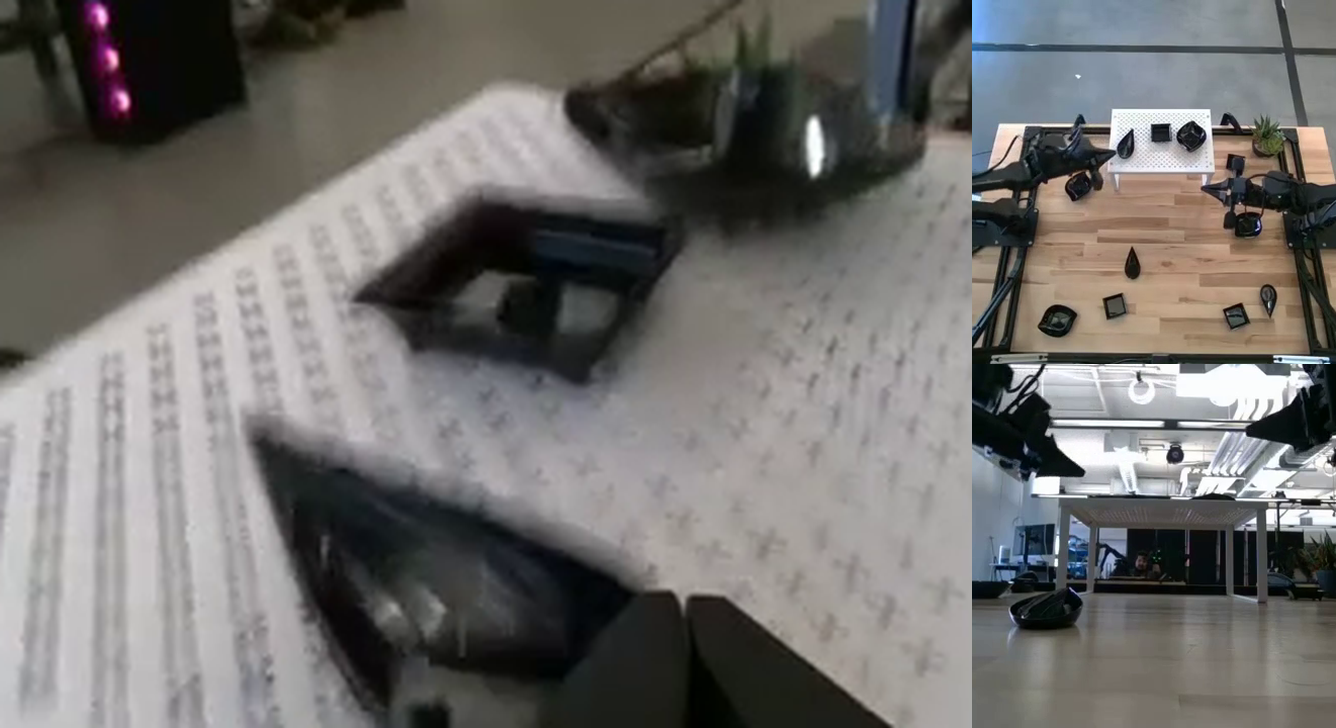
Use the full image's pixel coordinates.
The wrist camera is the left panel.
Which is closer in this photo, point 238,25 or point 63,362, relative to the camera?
point 63,362

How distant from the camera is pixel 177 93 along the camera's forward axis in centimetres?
338.9

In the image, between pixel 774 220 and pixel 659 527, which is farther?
pixel 774 220

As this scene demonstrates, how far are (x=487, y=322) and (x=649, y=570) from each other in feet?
0.251

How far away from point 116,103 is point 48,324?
111.2cm

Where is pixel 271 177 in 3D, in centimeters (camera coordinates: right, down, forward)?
(-54.8, -48.0, 298.3)

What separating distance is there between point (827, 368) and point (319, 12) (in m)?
4.076

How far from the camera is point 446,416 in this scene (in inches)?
9.52

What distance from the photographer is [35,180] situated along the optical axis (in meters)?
3.108

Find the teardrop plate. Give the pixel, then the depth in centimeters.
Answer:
(410, 598), 17.3 centimeters

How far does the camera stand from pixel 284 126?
3.312 metres

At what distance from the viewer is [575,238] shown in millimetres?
276

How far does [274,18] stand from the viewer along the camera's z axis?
3.897 meters

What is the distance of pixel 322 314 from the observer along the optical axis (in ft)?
0.939

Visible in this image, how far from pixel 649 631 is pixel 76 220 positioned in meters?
2.945

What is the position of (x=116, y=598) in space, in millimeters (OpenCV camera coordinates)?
(-66, 42, 200)

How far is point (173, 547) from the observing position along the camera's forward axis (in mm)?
211

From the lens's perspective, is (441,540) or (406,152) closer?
(441,540)
